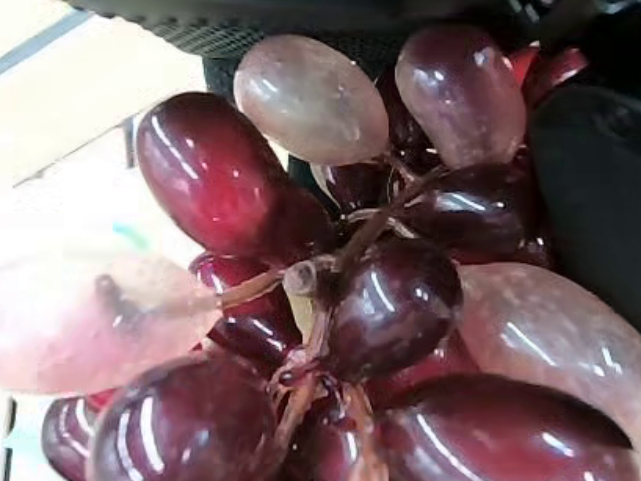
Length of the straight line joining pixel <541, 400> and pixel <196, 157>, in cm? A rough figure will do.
6
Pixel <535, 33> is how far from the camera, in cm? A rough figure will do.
6
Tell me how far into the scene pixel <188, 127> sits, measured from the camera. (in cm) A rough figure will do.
7
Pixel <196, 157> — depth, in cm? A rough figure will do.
7
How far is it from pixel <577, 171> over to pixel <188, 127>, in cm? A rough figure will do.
6
